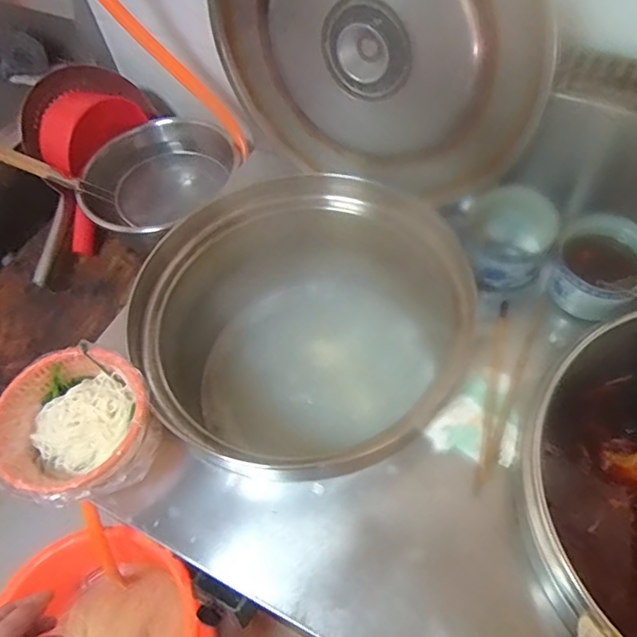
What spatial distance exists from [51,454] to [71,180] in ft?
1.828

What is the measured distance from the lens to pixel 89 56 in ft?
4.201

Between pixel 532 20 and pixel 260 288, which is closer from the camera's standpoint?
pixel 532 20

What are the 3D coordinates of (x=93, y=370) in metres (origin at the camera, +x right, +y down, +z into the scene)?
(-0.297, 0.070, 0.749)

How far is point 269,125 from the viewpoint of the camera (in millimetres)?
895

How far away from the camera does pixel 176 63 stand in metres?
1.209

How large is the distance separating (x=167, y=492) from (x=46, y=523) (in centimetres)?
120.0

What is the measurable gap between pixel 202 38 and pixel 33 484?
39.57 inches

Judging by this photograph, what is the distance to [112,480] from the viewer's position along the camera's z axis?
654mm

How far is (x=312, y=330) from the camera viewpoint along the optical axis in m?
1.001

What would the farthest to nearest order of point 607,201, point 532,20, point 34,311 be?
point 34,311 → point 607,201 → point 532,20

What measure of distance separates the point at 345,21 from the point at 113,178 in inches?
24.37

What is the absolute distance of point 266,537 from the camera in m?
0.641

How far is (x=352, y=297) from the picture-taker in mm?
1004

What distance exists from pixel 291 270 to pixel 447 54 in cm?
41.9

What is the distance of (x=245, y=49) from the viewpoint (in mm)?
821

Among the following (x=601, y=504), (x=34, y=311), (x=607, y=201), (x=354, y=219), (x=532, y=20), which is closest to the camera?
(x=532, y=20)

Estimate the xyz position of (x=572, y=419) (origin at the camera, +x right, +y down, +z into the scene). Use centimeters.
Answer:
(37.7, 15.0, 81.0)

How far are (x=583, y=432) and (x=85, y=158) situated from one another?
101.3 centimetres

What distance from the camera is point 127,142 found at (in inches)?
44.29

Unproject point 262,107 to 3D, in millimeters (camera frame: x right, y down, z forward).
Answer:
(-85, -321, 877)

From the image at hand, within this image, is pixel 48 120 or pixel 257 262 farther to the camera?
pixel 48 120

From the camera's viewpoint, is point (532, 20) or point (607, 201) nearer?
point (532, 20)
